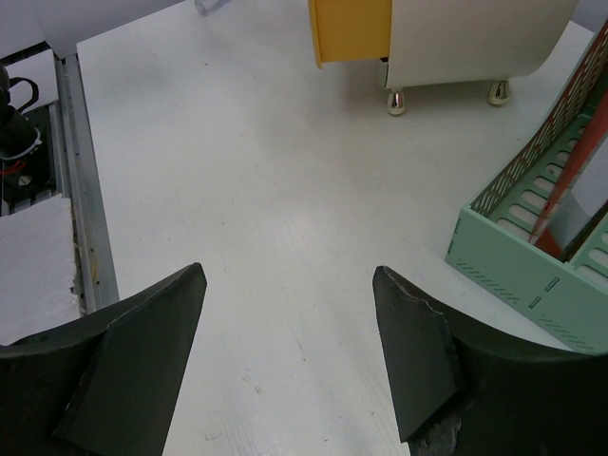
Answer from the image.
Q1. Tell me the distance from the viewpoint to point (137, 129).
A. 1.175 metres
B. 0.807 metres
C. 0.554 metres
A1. C. 0.554 metres

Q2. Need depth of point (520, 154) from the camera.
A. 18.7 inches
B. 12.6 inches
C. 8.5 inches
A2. B. 12.6 inches

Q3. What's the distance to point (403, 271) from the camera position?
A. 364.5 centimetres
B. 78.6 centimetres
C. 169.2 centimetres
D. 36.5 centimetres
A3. D. 36.5 centimetres

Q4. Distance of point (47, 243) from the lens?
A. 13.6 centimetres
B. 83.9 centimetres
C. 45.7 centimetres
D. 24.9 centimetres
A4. C. 45.7 centimetres

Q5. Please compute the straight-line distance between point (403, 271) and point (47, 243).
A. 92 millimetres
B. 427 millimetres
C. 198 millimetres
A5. B. 427 millimetres

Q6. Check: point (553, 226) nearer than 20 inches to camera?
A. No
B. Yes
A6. B. Yes

